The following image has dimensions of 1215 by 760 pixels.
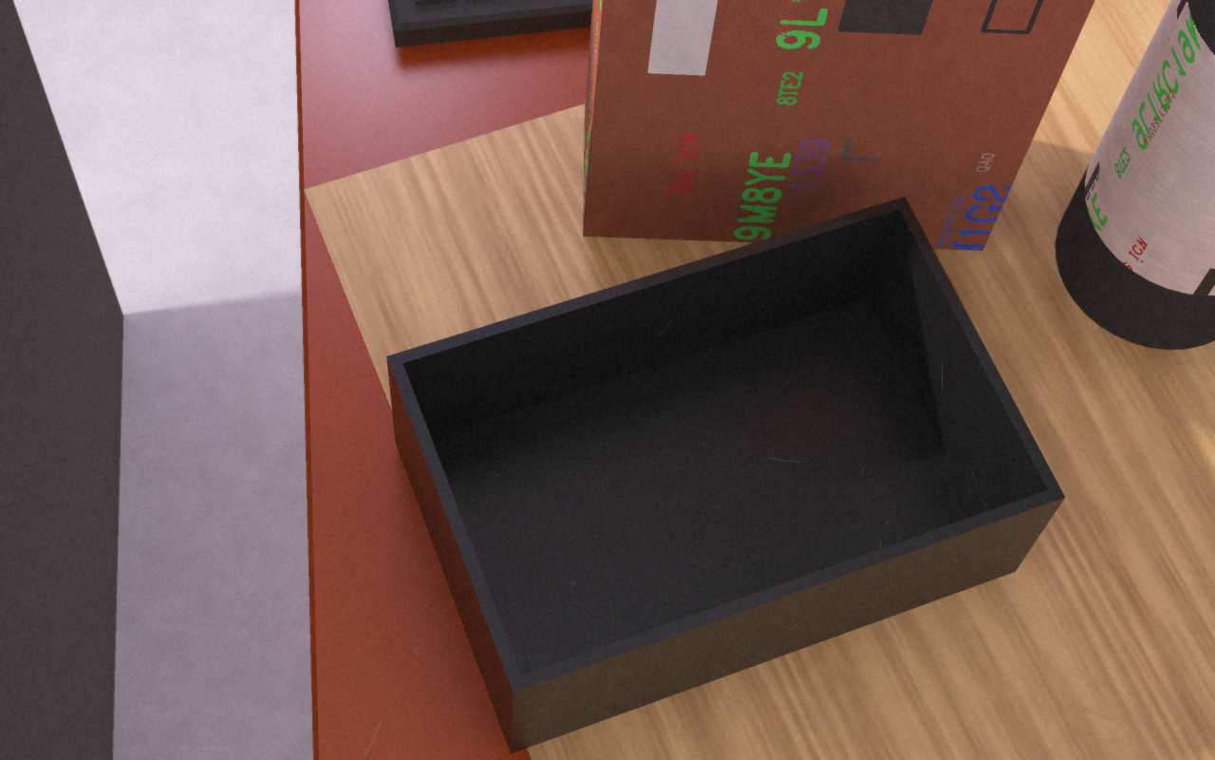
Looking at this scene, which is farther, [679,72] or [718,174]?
[718,174]

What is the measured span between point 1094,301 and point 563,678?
0.257 meters

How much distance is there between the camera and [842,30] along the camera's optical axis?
58.9cm

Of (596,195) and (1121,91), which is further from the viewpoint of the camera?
(1121,91)

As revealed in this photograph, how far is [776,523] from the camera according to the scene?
64.7 cm

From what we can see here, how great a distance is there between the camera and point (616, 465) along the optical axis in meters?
0.654

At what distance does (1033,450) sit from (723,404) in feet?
0.385

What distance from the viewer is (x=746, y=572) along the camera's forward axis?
25.12 inches

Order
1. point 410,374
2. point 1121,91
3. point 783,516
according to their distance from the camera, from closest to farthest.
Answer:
point 410,374 < point 783,516 < point 1121,91

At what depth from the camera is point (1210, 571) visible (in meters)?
0.651

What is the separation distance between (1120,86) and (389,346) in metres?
0.307

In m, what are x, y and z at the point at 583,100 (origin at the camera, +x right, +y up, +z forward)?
(-0.009, 0.108, 0.728)

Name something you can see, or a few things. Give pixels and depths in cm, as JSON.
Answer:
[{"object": "bin", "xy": [714, 467], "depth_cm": 65.5}]

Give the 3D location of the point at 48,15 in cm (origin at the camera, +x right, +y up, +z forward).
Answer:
(-53.8, 35.1, 182.1)

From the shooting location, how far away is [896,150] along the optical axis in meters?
0.647

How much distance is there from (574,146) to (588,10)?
0.187 ft

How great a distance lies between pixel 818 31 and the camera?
1.933ft

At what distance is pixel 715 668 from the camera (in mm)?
611
